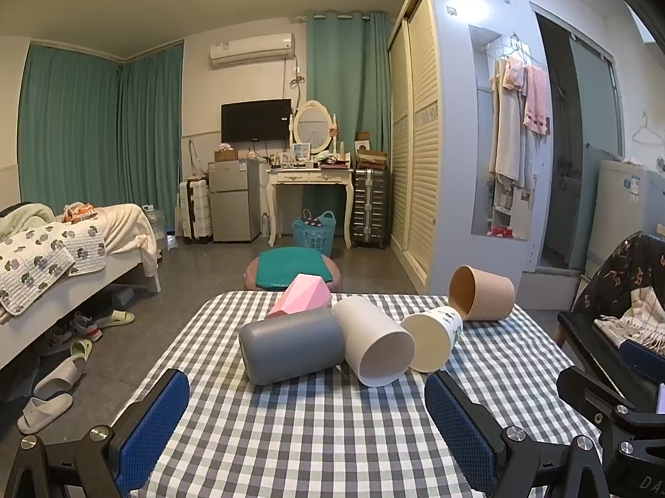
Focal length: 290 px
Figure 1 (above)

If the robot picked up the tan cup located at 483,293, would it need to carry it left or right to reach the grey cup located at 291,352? left
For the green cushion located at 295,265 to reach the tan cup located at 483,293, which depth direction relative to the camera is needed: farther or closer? closer
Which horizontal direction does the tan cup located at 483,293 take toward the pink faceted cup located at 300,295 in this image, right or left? left
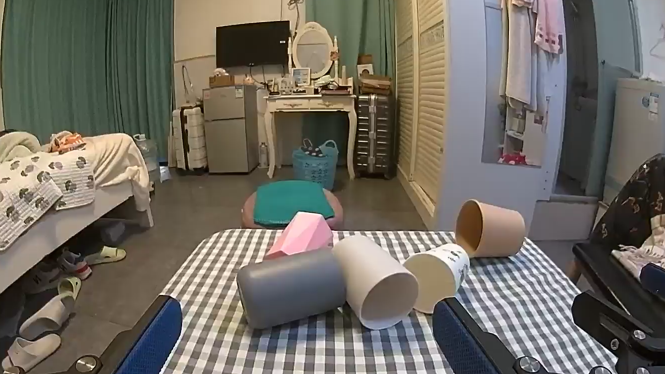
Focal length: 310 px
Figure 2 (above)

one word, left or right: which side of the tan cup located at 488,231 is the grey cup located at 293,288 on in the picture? left
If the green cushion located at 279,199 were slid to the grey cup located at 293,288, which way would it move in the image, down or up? down
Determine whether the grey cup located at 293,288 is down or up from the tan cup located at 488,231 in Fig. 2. down
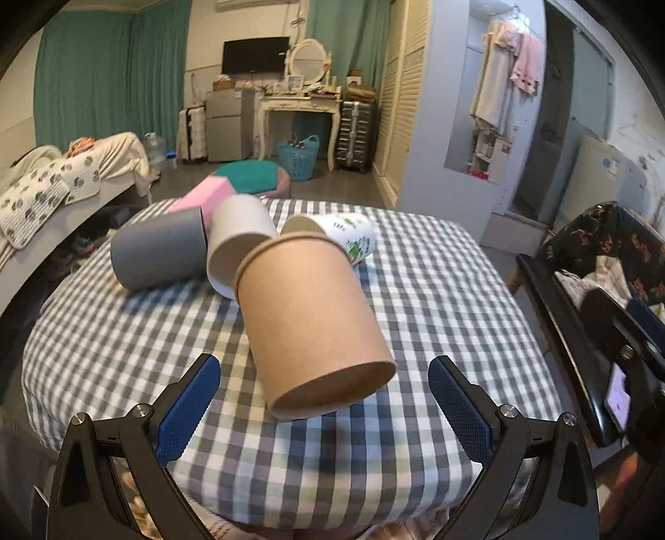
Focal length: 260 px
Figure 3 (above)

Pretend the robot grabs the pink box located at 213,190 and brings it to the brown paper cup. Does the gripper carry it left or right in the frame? right
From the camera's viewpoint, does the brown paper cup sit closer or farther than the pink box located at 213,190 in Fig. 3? closer
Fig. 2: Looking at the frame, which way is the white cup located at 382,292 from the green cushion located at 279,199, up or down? down
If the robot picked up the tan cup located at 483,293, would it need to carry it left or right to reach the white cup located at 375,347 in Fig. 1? left
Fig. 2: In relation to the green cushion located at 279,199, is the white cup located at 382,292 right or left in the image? right
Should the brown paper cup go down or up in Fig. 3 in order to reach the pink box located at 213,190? up
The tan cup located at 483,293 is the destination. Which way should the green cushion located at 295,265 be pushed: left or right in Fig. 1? right
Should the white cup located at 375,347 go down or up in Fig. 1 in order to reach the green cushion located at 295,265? up
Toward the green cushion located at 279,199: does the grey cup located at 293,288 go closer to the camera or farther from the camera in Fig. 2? farther
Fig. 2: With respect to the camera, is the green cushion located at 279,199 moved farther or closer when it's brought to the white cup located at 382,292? closer
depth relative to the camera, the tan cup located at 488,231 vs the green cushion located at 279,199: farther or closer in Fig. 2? closer
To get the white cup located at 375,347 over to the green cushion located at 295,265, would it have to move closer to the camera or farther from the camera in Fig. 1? farther
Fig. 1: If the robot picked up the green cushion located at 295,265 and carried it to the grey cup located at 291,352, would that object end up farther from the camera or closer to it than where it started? closer
